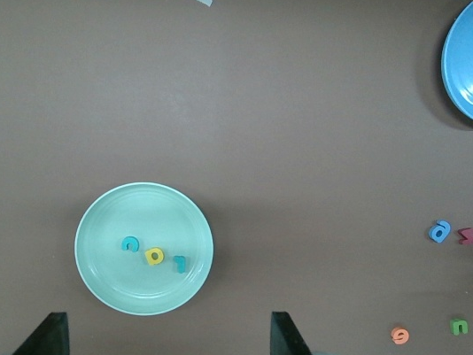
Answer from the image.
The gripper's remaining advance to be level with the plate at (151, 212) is 34 centimetres.
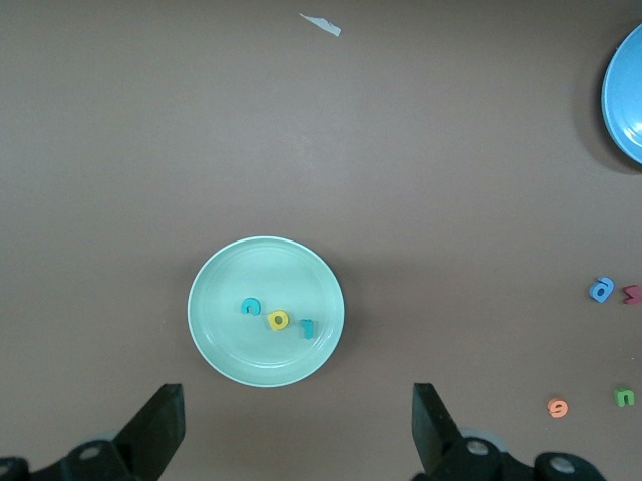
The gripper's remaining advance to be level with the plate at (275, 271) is 34 centimetres.
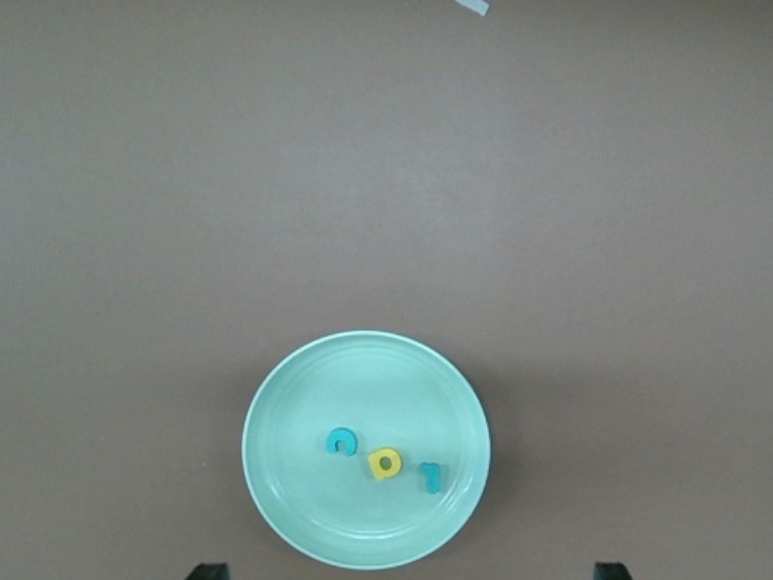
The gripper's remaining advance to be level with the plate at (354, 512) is 35 centimetres.
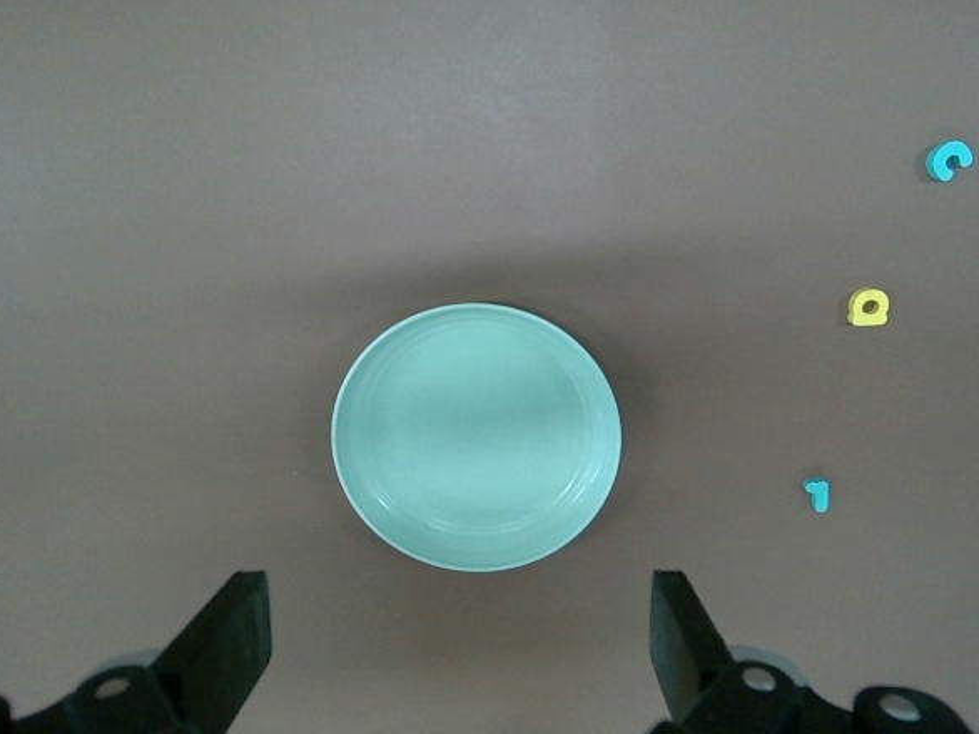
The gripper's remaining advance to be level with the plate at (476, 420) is 30 centimetres.
